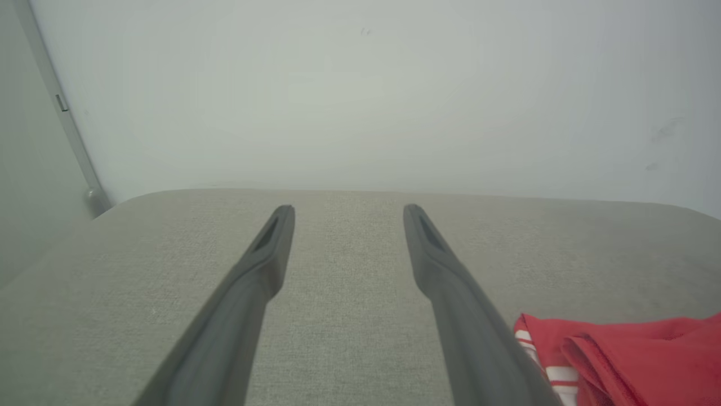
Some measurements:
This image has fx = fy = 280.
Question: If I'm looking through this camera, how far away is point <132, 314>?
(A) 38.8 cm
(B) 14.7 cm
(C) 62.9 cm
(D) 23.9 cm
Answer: D

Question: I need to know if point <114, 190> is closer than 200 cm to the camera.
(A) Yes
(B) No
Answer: A

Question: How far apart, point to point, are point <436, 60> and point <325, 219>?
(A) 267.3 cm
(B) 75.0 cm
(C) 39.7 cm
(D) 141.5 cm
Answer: C

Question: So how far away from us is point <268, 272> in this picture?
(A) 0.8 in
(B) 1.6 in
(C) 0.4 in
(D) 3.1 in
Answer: D

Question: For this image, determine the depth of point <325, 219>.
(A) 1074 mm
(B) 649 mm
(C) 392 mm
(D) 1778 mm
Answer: C

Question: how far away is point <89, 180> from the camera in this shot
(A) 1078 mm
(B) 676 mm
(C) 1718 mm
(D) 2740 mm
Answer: B

